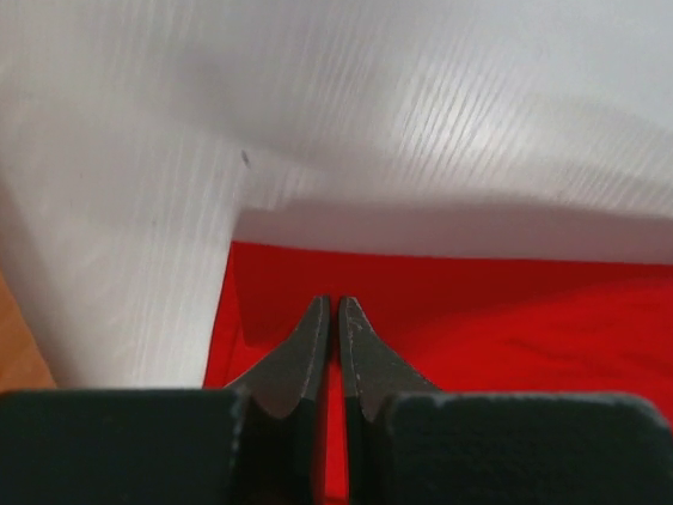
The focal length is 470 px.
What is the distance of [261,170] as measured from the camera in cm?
19.1

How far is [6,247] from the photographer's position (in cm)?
20.3

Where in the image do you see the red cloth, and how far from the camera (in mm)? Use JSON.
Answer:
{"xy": [552, 330], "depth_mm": 229}

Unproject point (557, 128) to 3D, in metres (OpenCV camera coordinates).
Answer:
(0.087, -0.049, 0.183)

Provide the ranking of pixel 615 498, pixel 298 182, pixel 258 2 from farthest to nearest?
pixel 298 182, pixel 258 2, pixel 615 498

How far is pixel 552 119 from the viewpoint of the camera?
0.594 ft

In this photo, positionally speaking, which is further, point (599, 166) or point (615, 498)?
point (599, 166)

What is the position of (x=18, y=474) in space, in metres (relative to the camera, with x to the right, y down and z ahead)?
(-0.020, 0.014, 0.029)

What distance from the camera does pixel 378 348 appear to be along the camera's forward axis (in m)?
0.099

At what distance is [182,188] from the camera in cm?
19.2

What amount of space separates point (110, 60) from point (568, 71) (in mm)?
170

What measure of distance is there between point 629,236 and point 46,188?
252 mm

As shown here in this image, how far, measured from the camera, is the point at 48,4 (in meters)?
0.159

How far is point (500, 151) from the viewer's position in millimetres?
187

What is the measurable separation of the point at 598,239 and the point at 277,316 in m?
0.149

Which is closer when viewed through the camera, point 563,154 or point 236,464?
point 236,464

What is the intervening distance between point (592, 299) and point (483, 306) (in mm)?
53

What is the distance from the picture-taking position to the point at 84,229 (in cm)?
20.0
